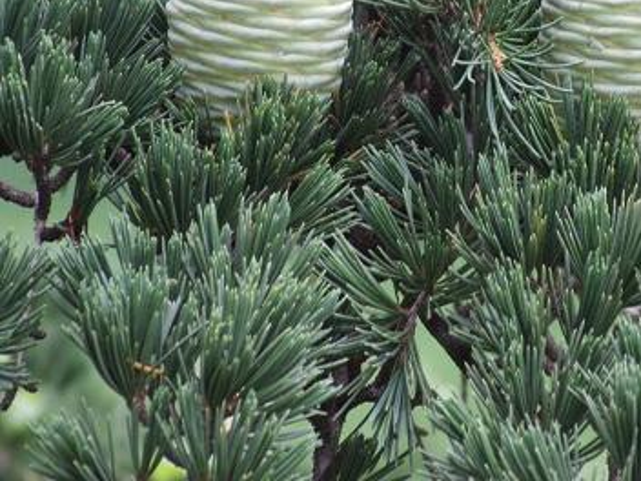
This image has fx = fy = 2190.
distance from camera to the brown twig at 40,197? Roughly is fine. 23 inches
